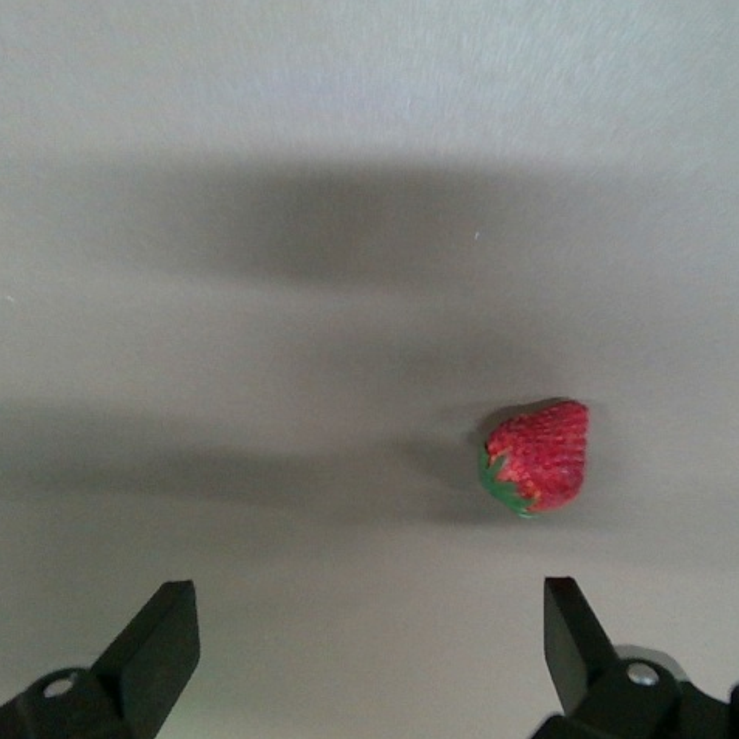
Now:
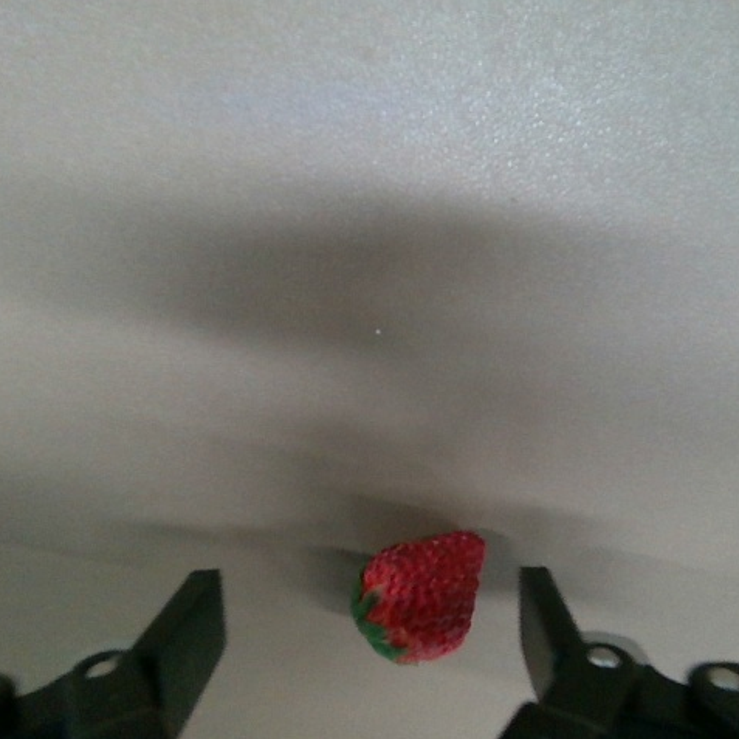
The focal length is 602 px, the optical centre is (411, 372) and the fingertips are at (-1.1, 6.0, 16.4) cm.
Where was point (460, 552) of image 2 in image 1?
[568, 418]
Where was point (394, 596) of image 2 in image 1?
[520, 457]
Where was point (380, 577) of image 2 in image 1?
[503, 444]
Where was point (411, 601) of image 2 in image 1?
[534, 460]
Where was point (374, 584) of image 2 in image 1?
[499, 451]
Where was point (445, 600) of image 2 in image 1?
[562, 457]
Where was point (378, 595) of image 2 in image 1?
[505, 458]
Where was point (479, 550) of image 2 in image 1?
[583, 415]
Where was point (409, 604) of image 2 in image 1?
[533, 462]
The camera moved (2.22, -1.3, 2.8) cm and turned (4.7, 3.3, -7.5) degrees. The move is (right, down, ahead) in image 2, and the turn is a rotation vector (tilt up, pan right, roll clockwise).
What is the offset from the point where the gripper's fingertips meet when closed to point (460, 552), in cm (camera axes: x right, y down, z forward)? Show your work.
Match in image 1: (568, 418)
Lens distortion: small
With the camera's turn undone = (568, 418) rotated by (-4.7, -3.3, 7.5) degrees = (523, 485)
Disparity in y = 485 − 552 = -67 px
Pixels from centre = 485 − 372 = 113 px
Depth = (focal length × move down − pixels from centre × move ahead) ÷ disparity = (602 × (-1.3) − 113 × 2.8) ÷ (-67) = (-782.6 − 316.4) ÷ (-67) = -1099 ÷ (-67) = 16.4 cm
Right of the camera = (x − centre x) × depth ÷ focal length = (460 − 411) × 16.4 ÷ 602 = 1.3 cm
Down from the camera = (y − centre y) × depth ÷ focal length = (552 − 372) × 16.4 ÷ 602 = 4.9 cm
From the fingertips = (right, down, depth) − fingertips = (1.3, 4.9, 16.4) − (-1.1, 6.0, 16.4) = (2.4, -1.1, 0.0) cm
Is that point where the fingertips would close? maybe
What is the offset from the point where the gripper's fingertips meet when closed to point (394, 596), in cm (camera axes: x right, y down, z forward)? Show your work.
Match in image 1: (520, 457)
Lens distortion: small
With the camera's turn undone = (520, 457) rotated by (-4.7, -3.3, 7.5) degrees = (471, 518)
Disparity in y = 518 − 596 = -78 px
Pixels from centre = 518 − 372 = 146 px
Depth = (focal length × move down − pixels from centre × move ahead) ÷ disparity = (602 × (-1.3) − 146 × 2.8) ÷ (-78) = (-782.6 − 408.8) ÷ (-78) = -1191.4 ÷ (-78) = 15.3 cm
Right of the camera = (x − centre x) × depth ÷ focal length = (394 − 411) × 15.3 ÷ 602 = -0.4 cm
Down from the camera = (y − centre y) × depth ÷ focal length = (596 − 372) × 15.3 ÷ 602 = 5.7 cm
From the fingertips = (right, down, depth) − fingertips = (-0.4, 5.7, 15.3) − (-1.1, 6.0, 16.4) = (0.7, -0.3, -1.1) cm
Is that point where the fingertips would close? yes
